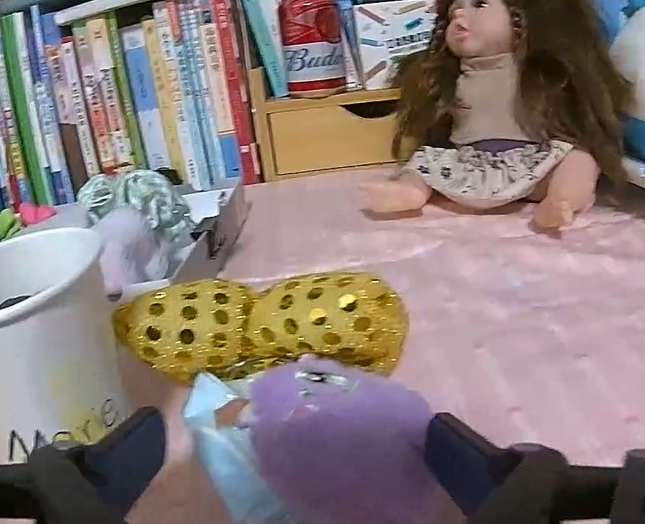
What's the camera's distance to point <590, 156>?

around 14.3 inches

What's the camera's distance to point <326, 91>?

around 21.9 inches

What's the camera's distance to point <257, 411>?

around 6.1 inches

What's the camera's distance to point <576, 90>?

around 13.9 inches

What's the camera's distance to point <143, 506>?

around 6.8 inches

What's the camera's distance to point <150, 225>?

around 12.7 inches

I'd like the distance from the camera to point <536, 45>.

around 15.0 inches

